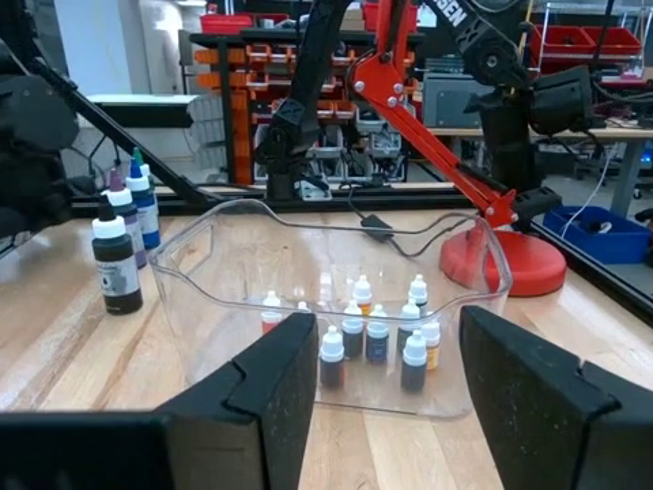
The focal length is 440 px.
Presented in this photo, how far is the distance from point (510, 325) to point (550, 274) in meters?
0.443

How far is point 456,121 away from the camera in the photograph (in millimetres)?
2437

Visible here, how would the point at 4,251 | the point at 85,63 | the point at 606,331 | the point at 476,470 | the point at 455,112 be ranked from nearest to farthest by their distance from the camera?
the point at 476,470
the point at 606,331
the point at 4,251
the point at 455,112
the point at 85,63

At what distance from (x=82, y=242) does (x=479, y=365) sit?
2.167 ft

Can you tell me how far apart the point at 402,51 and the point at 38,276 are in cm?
50.0

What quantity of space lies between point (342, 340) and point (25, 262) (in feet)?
1.591

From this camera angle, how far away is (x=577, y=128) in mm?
513

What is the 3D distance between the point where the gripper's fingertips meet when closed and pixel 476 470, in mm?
219

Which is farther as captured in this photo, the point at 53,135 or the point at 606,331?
the point at 53,135

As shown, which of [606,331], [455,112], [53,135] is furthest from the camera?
[455,112]

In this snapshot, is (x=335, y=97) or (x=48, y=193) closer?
(x=48, y=193)

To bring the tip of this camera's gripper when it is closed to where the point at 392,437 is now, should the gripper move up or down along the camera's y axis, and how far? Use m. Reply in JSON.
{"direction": "down", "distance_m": 0.114}

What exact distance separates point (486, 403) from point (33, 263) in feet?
2.066

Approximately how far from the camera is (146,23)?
4705mm

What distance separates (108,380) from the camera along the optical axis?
1.172 feet

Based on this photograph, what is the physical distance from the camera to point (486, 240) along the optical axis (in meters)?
0.367

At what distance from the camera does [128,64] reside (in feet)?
15.472

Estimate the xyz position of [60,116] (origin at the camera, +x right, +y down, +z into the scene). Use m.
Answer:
(-0.282, -0.137, 0.477)

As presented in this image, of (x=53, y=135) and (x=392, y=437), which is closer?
(x=392, y=437)

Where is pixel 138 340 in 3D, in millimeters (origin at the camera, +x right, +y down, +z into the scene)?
(-173, 88, 409)

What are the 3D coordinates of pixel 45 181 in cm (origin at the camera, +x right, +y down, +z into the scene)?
(-31.8, -7.2, 50.8)

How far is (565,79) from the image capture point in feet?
1.682

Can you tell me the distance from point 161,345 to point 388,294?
215mm

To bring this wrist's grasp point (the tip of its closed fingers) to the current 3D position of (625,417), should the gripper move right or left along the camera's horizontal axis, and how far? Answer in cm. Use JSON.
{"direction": "right", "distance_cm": 2.2}

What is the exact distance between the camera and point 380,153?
2.492 m

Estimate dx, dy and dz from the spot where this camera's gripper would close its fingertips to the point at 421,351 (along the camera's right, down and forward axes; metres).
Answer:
(0.048, 0.052, 0.180)

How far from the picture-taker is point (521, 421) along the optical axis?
73mm
